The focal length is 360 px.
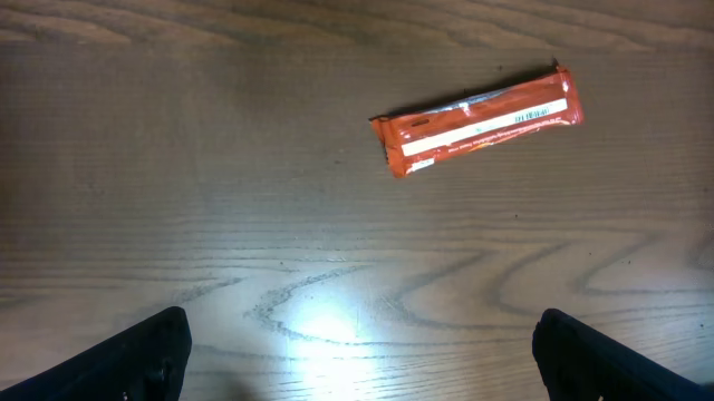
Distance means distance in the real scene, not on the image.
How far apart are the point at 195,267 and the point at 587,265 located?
36.4cm

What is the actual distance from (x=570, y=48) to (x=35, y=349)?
50.3 centimetres

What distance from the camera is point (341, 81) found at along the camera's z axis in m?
0.289

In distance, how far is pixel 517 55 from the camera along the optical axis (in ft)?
1.045

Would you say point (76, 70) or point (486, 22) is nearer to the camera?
point (76, 70)

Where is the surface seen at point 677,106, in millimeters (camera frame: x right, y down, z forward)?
(322, -96, 363)

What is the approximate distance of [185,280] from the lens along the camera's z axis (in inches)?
11.03

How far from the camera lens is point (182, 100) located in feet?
0.871

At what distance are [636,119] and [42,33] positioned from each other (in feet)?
1.643

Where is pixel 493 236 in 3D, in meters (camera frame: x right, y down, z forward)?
(0.124, 0.032, 0.334)

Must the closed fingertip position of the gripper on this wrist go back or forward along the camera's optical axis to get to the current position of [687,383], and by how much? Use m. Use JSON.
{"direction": "back", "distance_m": 0.037}

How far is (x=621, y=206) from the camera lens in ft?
1.184

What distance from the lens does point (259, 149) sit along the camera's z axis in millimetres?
281

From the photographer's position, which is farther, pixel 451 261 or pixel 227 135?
pixel 451 261

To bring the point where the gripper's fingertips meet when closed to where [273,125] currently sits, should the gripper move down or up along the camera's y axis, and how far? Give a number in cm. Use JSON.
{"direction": "up", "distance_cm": 9.3}

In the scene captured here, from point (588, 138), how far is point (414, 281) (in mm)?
216

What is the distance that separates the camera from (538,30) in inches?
12.61

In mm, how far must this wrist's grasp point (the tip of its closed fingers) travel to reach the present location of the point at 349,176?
211

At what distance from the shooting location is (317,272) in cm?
30.2

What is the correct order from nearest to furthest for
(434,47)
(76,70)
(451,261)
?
(76,70)
(434,47)
(451,261)

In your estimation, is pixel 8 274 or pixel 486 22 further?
pixel 486 22

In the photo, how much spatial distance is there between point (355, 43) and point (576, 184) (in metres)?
0.245

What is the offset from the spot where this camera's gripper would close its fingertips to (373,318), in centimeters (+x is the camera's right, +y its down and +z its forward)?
(1.3, 6.8, 22.2)

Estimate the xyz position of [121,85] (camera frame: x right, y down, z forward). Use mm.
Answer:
(-170, -83, 256)

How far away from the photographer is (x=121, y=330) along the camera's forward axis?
0.899ft

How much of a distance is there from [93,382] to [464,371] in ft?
1.118

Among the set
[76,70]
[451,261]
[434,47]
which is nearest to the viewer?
[76,70]
